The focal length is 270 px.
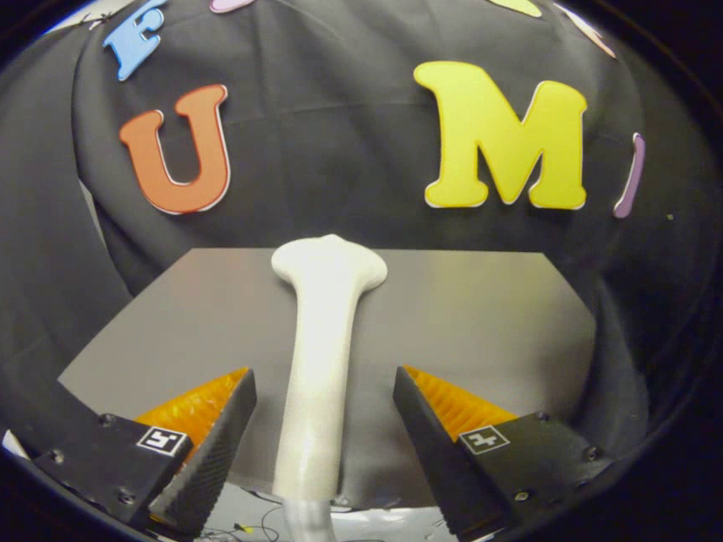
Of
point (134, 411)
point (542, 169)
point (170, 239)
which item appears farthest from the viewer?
point (170, 239)

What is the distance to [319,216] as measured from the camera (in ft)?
1.554

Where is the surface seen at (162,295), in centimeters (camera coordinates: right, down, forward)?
(-22.0, 3.3, 24.5)

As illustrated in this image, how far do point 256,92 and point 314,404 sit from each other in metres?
0.496

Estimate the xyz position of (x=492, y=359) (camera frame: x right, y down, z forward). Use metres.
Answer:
(0.096, 0.073, 0.171)

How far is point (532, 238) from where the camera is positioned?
1.583 ft

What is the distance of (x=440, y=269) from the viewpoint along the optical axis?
0.964ft

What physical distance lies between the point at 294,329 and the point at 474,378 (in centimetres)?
14.0

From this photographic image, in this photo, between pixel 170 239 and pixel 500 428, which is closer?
pixel 500 428

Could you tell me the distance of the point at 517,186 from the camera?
413mm

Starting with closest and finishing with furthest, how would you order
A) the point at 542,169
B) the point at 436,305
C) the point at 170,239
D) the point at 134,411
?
the point at 134,411 < the point at 436,305 < the point at 542,169 < the point at 170,239

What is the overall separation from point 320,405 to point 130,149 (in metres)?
0.628

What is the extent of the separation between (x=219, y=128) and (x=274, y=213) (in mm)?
213

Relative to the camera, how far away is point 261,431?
11.9 centimetres

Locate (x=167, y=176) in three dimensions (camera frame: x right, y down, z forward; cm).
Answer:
(-37.3, -21.5, 40.2)

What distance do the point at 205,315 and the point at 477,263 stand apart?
0.988 ft

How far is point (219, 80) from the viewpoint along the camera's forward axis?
1.010ft

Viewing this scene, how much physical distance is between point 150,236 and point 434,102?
651 millimetres

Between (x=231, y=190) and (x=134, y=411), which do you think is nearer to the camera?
(x=134, y=411)

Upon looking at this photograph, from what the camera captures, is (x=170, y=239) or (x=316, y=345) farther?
(x=170, y=239)

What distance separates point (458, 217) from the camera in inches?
18.48

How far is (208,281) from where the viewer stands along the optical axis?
0.273m

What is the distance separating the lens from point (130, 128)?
32.1 cm
